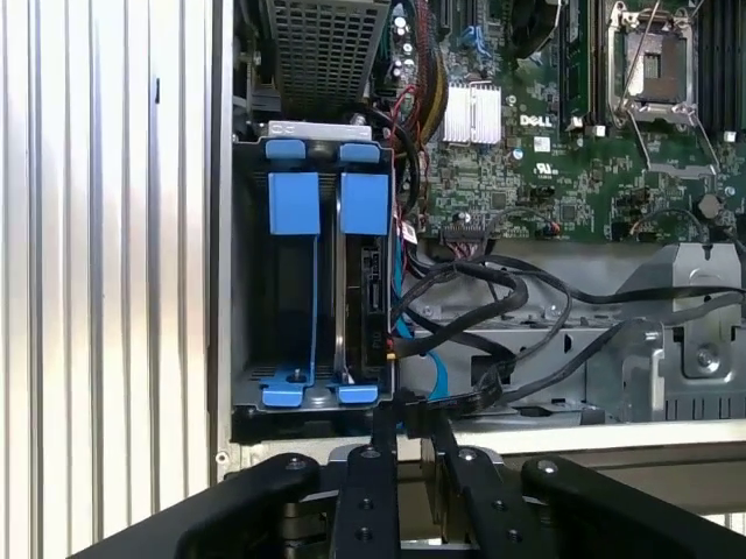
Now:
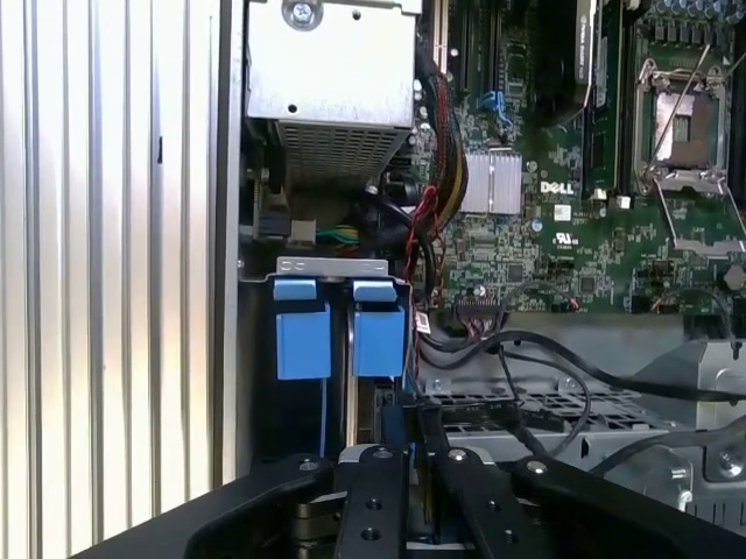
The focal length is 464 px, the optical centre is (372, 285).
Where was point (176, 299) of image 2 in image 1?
[174, 229]
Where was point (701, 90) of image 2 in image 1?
[668, 30]
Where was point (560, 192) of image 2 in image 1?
[539, 125]
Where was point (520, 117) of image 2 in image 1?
[498, 54]
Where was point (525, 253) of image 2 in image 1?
[507, 182]
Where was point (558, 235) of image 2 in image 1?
[539, 166]
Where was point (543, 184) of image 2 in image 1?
[523, 117]
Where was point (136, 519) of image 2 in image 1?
[136, 445]
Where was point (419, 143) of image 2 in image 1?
[403, 78]
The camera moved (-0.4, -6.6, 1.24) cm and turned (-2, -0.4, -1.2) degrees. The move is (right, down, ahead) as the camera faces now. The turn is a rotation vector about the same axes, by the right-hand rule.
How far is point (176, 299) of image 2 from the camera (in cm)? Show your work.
Match in image 1: (174, 229)
Lens distortion: small
Without the rotation = (174, 229) rotated by (2, 0.4, 1.2) degrees = (178, 209)
Shift in y = 209 - 299 = -90 px
Pixels from centre = 209 - 285 = -76 px
Depth = (focal length · move down - pixels from centre · move ahead) / shift = (464 · (-6.6) - (-76) · 1.24) / (-90) = (-3062.4 - (-94.24)) / (-90) = -2968.16 / (-90) = 33.0 cm
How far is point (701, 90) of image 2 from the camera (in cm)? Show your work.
Match in image 1: (668, 30)
Lens distortion: small
Without the rotation = (668, 30) rotated by (2, 0.4, 1.2) degrees = (684, 14)
Shift in y = 14 - 90 = -76 px
Pixels from centre = 14 - 285 = -271 px
Depth = (focal length · move down - pixels from centre · move ahead) / shift = (464 · (-6.6) - (-271) · 1.24) / (-76) = (-3062.4 - (-336.04)) / (-76) = -2726.36 / (-76) = 35.9 cm
